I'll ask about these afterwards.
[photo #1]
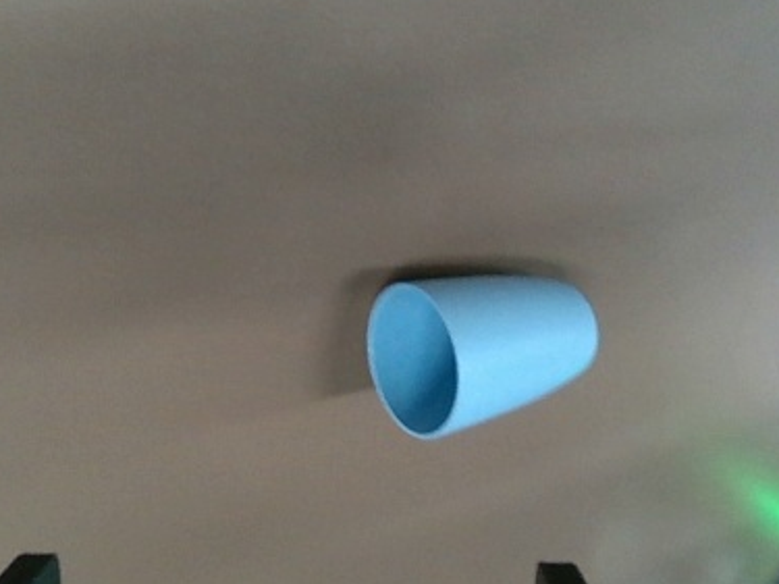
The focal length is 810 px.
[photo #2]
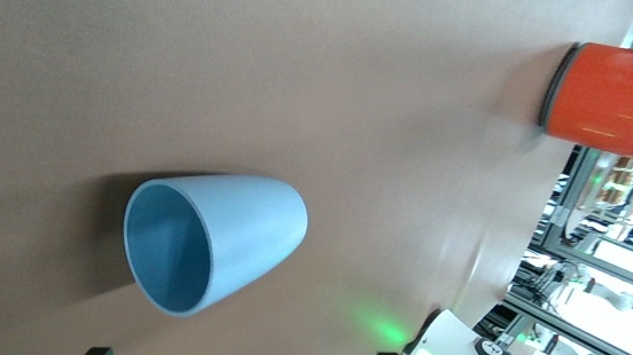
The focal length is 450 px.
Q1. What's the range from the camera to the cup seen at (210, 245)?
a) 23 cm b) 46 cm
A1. a

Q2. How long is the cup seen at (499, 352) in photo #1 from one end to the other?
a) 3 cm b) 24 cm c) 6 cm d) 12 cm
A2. d

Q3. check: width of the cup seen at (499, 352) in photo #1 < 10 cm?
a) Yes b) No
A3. a

